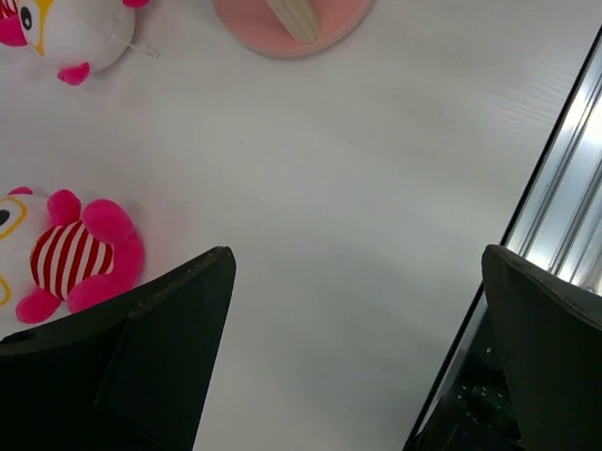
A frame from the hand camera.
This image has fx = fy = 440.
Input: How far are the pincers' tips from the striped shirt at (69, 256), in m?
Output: My estimate: 0.376 m.
